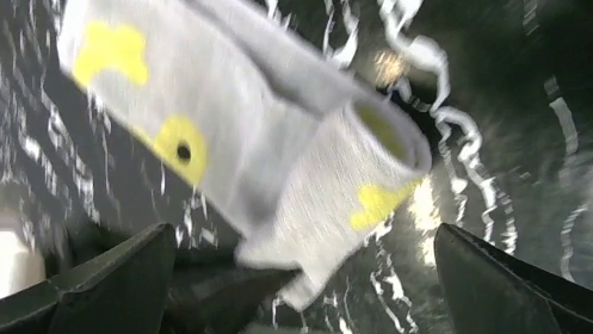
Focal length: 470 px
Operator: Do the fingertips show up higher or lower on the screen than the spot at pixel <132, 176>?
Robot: Lower.
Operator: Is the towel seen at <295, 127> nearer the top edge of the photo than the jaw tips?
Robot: Yes.
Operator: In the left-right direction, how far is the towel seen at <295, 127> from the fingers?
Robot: Left: 0.6 centimetres.
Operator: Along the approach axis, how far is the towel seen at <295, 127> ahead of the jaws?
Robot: 12.1 centimetres.
